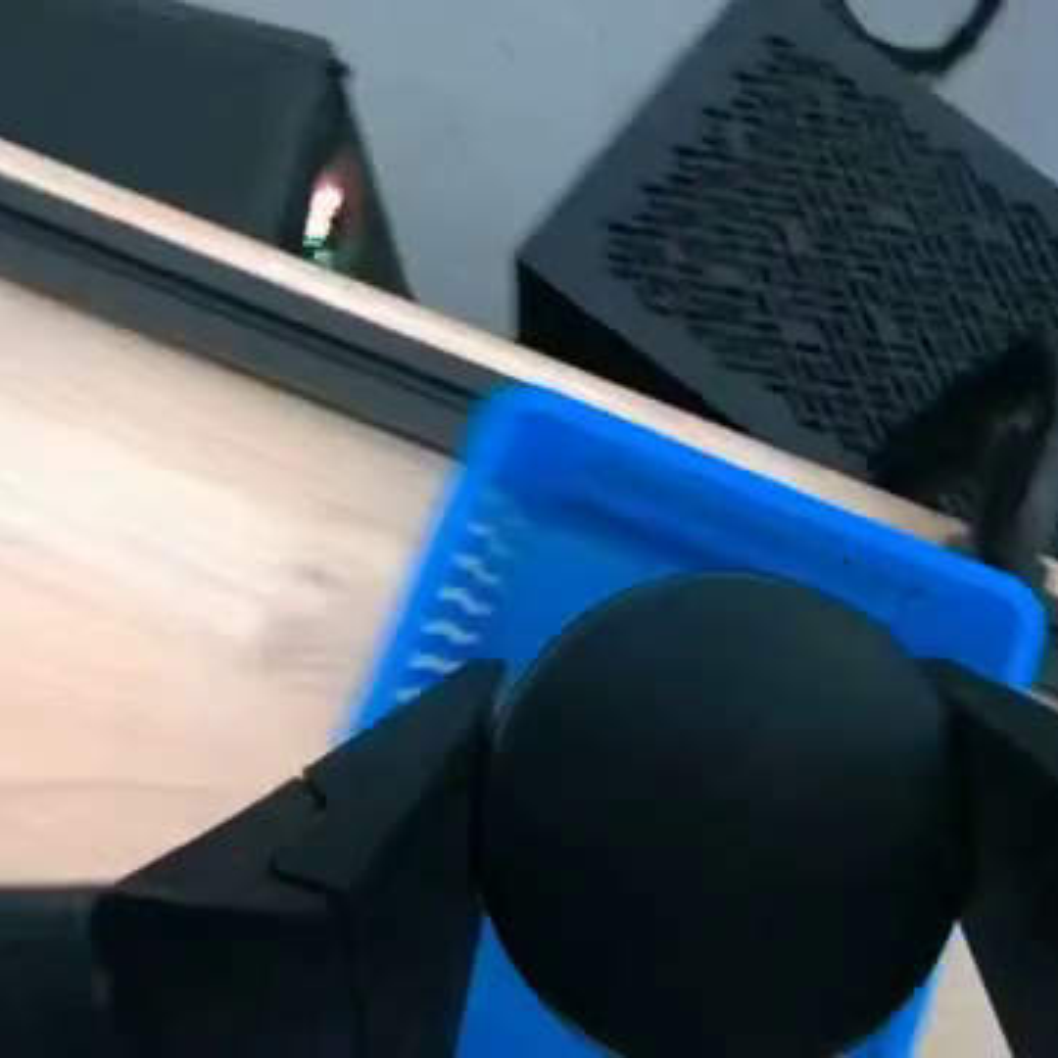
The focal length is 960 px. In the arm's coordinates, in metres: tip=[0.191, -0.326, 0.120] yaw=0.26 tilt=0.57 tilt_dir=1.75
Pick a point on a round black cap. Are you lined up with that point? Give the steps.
Round black cap: pixel (727, 794)
Going straight down, the gripper lands at: (704, 695)
Offset right in the image ≈ -0.001 m
Offset up in the image ≈ -0.010 m
Image right, in the arm's axes = (cos(yaw), sin(yaw)) = (cos(0.26), sin(0.26)) = (0.966, 0.257)
Image up, in the arm's axes = (-sin(yaw), cos(yaw)) = (-0.257, 0.966)
Move = offset right * image right + offset up * image up = -0.001 * (0.966, 0.257) + (-0.010) * (-0.257, 0.966) = (0.002, -0.010) m
Goal = tip + move = (0.191, -0.326) + (0.002, -0.010) = (0.193, -0.336) m
Distance to move = sqrt(0.002^2 + (-0.010)^2) = 0.010 m
Lined up (within 0.02 m)? 0.010 < 0.02, so yes
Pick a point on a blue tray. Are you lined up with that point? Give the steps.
Blue tray: pixel (553, 501)
Going straight down, the gripper lands at: (704, 695)
Offset right in the image ≈ -0.018 m
Offset up in the image ≈ 0.048 m
Image right, in the arm's axes = (cos(yaw), sin(yaw)) = (cos(0.26), sin(0.26)) = (0.966, 0.257)
Image up, in the arm's axes = (-sin(yaw), cos(yaw)) = (-0.257, 0.966)
Move = offset right * image right + offset up * image up = -0.018 * (0.966, 0.257) + 0.048 * (-0.257, 0.966) = (-0.030, 0.042) m
Goal = tip + move = (0.191, -0.326) + (-0.030, 0.042) = (0.161, -0.284) m
Distance to move = sqrt((-0.030)^2 + 0.042^2) = 0.052 m
Lined up (within 0.02 m)? 0.052 >= 0.02, so no
